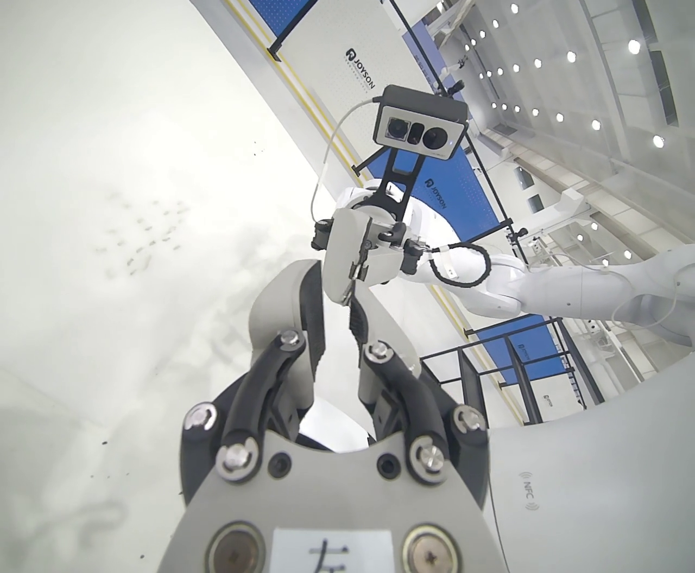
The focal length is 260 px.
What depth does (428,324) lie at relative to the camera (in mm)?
2940

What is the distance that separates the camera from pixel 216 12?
6.333ft

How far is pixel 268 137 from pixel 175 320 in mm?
417

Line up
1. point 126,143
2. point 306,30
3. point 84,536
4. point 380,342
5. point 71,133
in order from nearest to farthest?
1. point 380,342
2. point 84,536
3. point 71,133
4. point 126,143
5. point 306,30

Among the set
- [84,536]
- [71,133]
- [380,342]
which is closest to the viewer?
[380,342]

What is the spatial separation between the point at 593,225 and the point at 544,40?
11.881 ft

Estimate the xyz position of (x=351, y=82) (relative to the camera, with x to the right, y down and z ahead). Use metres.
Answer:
(0.133, -1.954, 2.416)

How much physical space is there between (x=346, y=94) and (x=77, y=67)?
282.7 cm

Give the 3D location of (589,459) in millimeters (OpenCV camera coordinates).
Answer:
(271, 186, 252)

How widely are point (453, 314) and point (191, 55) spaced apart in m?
4.02

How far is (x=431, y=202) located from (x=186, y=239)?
3.06 m

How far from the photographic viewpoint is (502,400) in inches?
163.13

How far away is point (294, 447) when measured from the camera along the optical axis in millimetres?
62

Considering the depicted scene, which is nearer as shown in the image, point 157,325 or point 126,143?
point 157,325

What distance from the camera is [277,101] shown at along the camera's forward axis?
7.130 ft

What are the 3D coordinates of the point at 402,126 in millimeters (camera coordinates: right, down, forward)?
(49, -121, 192)

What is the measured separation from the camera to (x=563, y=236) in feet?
17.83

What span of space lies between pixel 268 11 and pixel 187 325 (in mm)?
3254

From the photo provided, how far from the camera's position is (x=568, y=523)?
22.5 cm

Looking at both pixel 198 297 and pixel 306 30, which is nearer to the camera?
pixel 198 297

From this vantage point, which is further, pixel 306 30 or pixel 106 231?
pixel 306 30

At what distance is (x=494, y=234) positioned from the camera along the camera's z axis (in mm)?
3135

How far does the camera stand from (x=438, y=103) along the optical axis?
185mm
